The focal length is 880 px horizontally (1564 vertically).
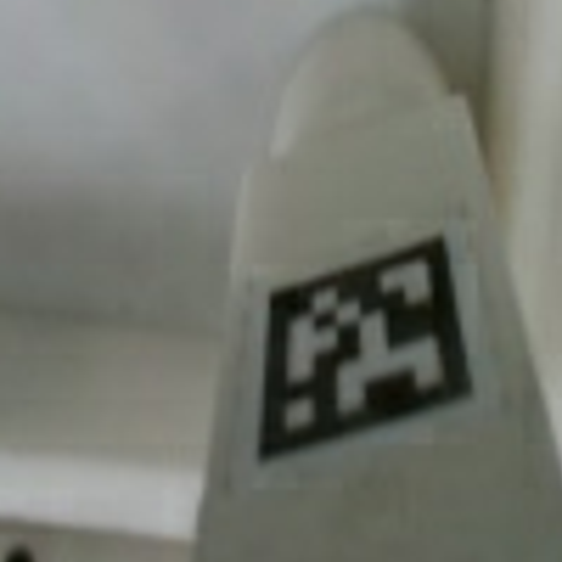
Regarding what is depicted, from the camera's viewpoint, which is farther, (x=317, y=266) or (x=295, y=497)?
(x=317, y=266)

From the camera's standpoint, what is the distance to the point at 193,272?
15.7cm

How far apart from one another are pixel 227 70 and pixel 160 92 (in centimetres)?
1.2

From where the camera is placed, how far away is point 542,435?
7.4 centimetres

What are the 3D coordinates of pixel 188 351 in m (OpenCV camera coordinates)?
(-0.016, 0.007, 0.157)

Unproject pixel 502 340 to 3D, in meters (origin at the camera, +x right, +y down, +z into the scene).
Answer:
(0.021, 0.003, 0.084)

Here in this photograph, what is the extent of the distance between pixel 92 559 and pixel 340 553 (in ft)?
0.291

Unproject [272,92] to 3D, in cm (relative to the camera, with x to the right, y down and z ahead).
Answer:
(-0.1, -1.8, 14.9)

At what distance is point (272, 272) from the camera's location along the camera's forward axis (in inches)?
4.06

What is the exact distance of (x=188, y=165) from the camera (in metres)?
0.153

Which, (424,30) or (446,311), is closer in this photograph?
(446,311)

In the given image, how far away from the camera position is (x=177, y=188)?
0.154m

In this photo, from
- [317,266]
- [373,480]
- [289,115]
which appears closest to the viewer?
[373,480]

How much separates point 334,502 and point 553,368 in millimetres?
64

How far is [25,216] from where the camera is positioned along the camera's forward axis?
0.513 ft

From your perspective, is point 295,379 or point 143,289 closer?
point 295,379

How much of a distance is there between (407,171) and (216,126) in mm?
50

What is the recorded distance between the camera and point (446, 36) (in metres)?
0.145

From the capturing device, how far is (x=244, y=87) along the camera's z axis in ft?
0.489

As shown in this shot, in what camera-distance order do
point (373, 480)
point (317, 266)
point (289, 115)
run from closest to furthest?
point (373, 480) < point (317, 266) < point (289, 115)

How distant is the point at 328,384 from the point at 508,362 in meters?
0.017

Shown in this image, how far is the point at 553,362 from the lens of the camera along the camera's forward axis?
0.129 metres

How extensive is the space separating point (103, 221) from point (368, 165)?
2.37 inches
